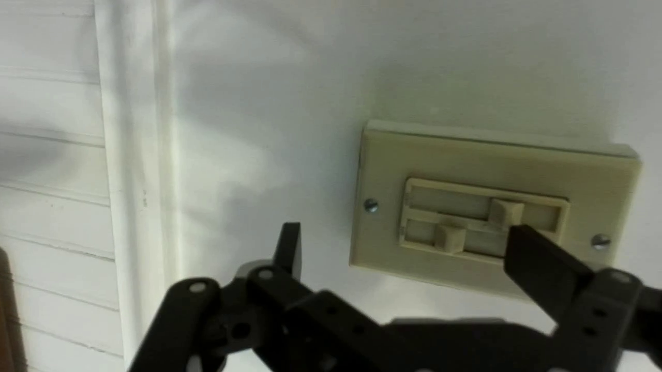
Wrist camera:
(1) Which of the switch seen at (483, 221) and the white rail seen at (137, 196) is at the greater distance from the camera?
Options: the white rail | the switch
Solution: the white rail
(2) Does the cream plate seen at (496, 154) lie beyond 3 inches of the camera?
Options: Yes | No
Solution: Yes
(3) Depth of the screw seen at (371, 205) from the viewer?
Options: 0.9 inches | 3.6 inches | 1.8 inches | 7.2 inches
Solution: 7.2 inches
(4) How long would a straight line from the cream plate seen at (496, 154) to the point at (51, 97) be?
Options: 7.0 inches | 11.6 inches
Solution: 11.6 inches
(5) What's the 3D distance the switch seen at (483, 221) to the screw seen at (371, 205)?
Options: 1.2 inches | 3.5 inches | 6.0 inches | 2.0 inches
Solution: 2.0 inches
